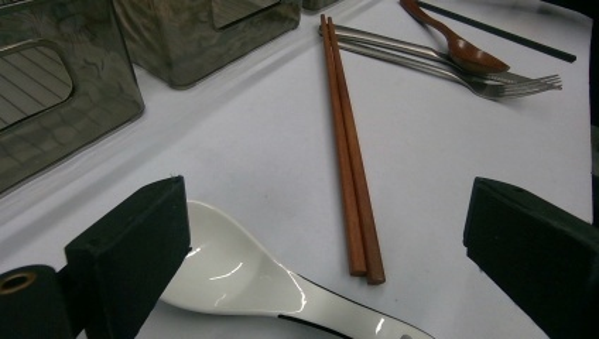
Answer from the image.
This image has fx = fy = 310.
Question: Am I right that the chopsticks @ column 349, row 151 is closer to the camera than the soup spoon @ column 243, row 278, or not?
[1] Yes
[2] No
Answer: 2

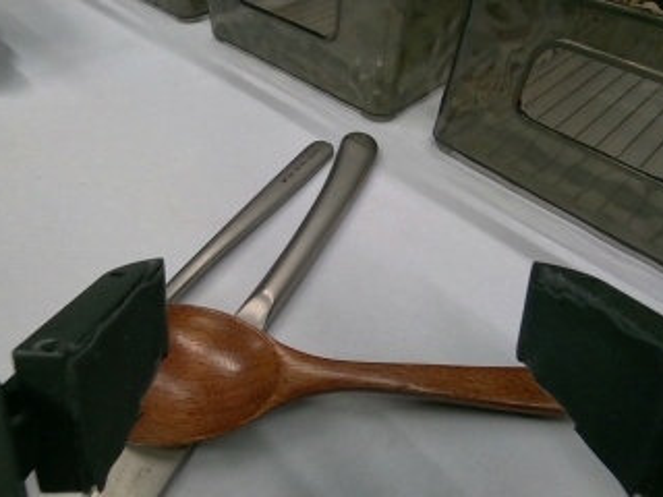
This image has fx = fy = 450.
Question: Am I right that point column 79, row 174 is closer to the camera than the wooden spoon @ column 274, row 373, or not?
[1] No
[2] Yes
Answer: 1

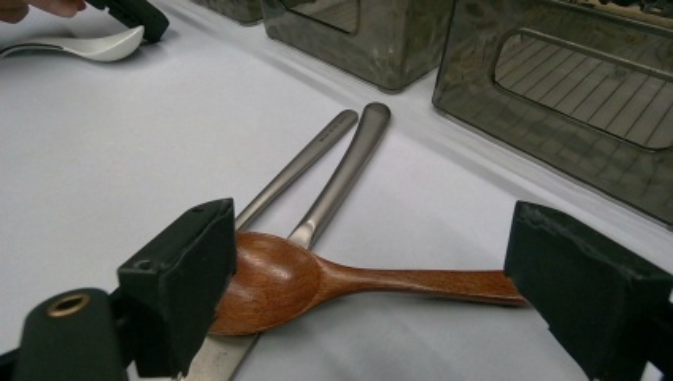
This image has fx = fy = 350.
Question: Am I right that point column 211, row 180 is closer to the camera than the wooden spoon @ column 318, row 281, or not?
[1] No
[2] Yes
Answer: 1

